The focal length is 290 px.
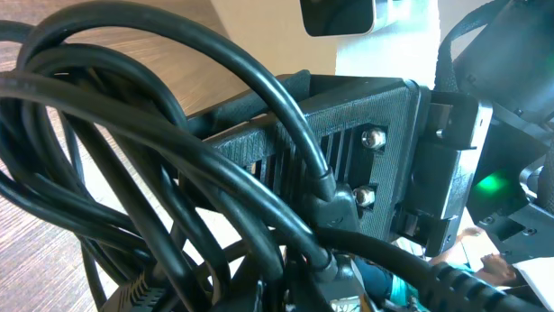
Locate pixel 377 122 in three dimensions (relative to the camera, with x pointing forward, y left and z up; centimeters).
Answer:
(9.7, -3.4, 1.1)

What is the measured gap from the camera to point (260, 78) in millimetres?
76

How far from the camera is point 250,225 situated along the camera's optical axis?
2.92 inches

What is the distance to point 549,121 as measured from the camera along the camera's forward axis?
15.3cm

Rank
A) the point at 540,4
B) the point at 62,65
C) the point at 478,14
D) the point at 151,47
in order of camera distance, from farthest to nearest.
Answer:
1. the point at 151,47
2. the point at 478,14
3. the point at 540,4
4. the point at 62,65

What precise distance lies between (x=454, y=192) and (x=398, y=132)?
3.3 cm

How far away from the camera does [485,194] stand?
0.183 metres

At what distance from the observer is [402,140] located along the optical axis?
101mm

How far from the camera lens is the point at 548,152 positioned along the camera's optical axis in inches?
6.40

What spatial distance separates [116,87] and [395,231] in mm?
111

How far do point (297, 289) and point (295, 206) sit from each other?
0.109 ft

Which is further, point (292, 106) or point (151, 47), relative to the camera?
point (151, 47)

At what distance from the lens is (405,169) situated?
10.8 cm

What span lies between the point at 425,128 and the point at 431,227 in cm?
3.8

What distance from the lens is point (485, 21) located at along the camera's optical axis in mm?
168

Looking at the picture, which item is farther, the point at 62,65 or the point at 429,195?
the point at 429,195

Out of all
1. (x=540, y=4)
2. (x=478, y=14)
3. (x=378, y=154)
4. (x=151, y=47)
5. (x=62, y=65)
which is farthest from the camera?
(x=151, y=47)

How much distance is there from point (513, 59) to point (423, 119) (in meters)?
0.081

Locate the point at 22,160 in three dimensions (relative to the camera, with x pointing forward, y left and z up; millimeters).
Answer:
(92, 82, -2)

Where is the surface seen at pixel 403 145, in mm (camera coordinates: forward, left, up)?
(102, -44, 4)

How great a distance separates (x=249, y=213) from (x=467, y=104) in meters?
0.086

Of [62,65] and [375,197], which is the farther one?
[375,197]

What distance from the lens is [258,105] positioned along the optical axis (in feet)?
0.394
